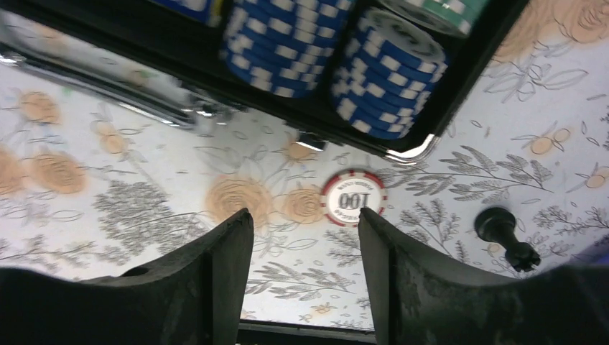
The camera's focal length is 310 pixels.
Operator: Would the gripper still be short of the red-and-white chip after advancing 5 centimeters in the direction it points?
Robot: No.
Operator: how far left-right is the red-and-white chip relative to the hand
No need to be exact.
Robot: Right by 3 centimeters.
